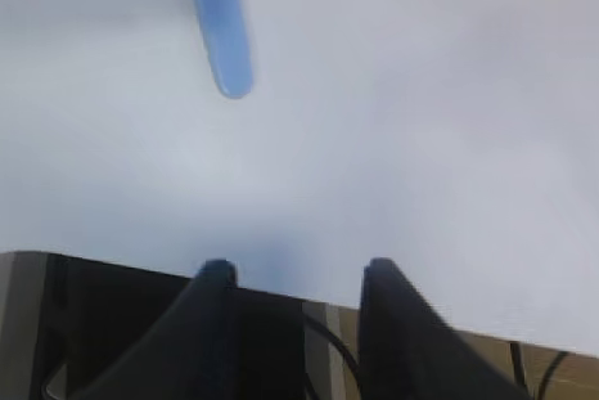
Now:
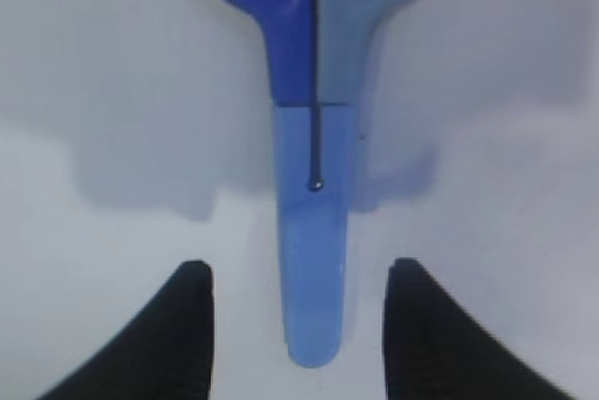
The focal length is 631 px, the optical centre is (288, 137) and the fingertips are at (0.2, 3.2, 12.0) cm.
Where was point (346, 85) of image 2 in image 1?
out of view
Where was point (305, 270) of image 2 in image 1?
[218, 25]
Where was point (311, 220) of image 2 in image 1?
out of view
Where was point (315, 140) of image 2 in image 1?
out of view
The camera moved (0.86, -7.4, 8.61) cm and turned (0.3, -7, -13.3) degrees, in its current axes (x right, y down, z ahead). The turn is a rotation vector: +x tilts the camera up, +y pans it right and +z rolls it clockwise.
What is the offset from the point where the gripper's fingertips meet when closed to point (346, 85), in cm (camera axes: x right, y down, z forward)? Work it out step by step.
In image 1: out of view, so can't triangulate
Depth by eye ≈ 13.9 cm
Right of the camera = (x - centre x) × depth / focal length = (346 - 288) × 13.9 / 631 = 1.3 cm
Down from the camera = (y - centre y) × depth / focal length = (85 - 137) × 13.9 / 631 = -1.1 cm
Offset = (right, down, depth) - fingertips = (1.3, -1.1, 13.9) - (0.2, 3.2, 12.0) = (1.1, -4.3, 1.9) cm
Between the fingers? no
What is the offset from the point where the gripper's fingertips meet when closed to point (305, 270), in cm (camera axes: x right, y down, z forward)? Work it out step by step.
In image 1: (218, 25)
Lens distortion: small
Without the rotation = (218, 25) rotated by (-0.3, 7, 13.3) degrees = (322, 25)
Shift in y = 25 - 270 = -245 px
Pixels from centre = 25 - 137 = -112 px
Depth = (focal length × move down - pixels from centre × move ahead) / shift = (631 × (-7.4) - (-112) × 8.61) / (-245) = (-4669.4 - (-964.32)) / (-245) = -3705.08 / (-245) = 15.1 cm
Right of the camera = (x - centre x) × depth / focal length = (305 - 288) × 15.1 / 631 = 0.4 cm
Down from the camera = (y - centre y) × depth / focal length = (270 - 137) × 15.1 / 631 = 3.2 cm
Offset = (right, down, depth) - fingertips = (0.4, 3.2, 15.1) - (0.2, 3.2, 12.0) = (0.2, 0.0, 3.1) cm
Between the fingers? no
